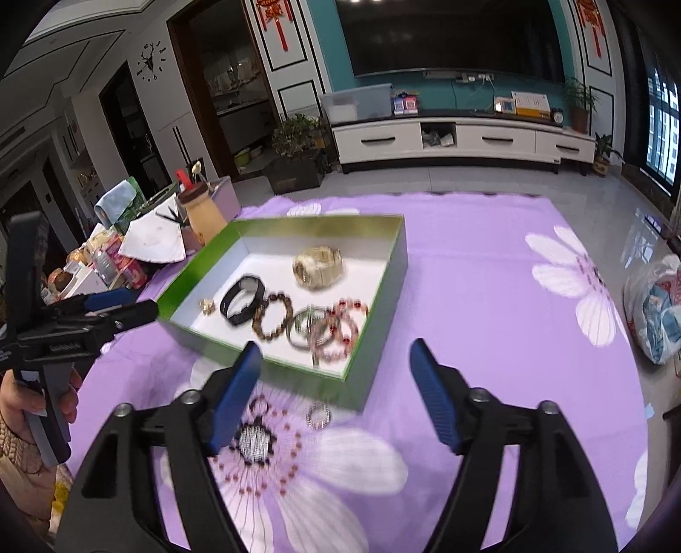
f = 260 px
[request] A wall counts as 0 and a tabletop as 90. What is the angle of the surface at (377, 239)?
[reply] 3 degrees
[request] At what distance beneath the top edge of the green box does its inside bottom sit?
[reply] 0.073 metres
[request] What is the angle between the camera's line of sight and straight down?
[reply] 49 degrees
